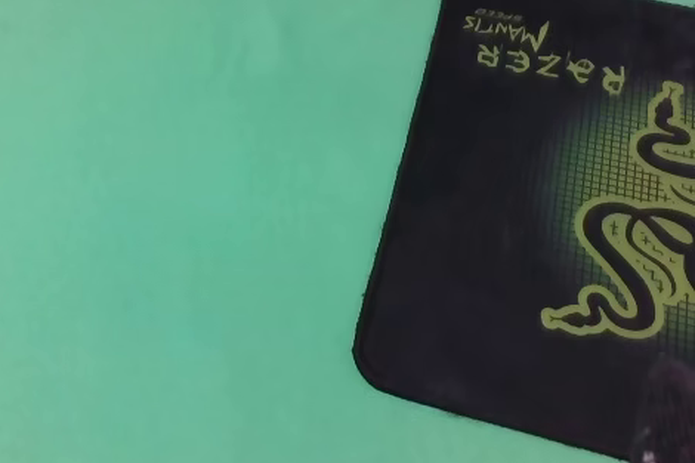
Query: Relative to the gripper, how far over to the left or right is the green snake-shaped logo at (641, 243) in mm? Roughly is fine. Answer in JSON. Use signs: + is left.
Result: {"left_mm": -178}
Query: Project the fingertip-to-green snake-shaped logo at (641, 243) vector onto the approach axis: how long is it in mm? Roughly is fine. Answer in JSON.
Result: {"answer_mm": 256}
